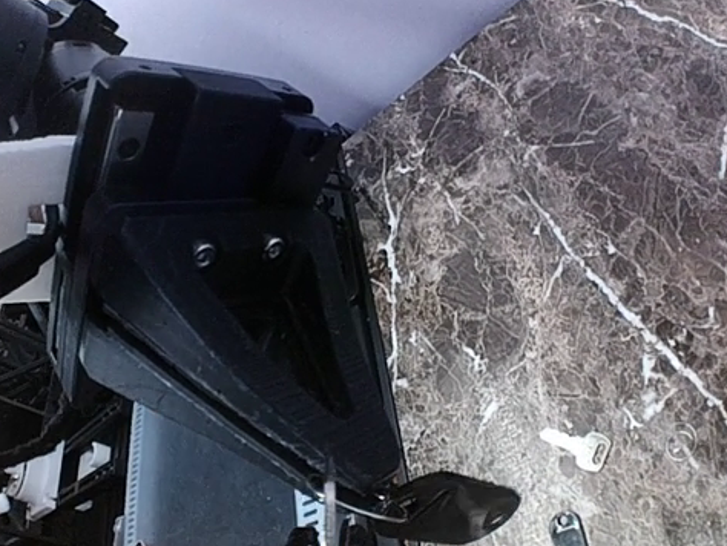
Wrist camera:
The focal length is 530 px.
<question>Camera-wise, the spot at (121, 500) or the spot at (238, 255), which is closer?</question>
<answer>The spot at (238, 255), I think.</answer>
<question>Camera-wise, the spot at (167, 275) or the spot at (459, 198), which is closer?</question>
<answer>The spot at (167, 275), I think.</answer>
<question>Camera-wise, the spot at (57, 109) or the spot at (154, 5), which is closer?</question>
<answer>The spot at (57, 109), I think.</answer>
<question>How far away from the viewer does the spot at (503, 166) sit, in cm?</question>
<answer>Maybe 47.7 cm.</answer>
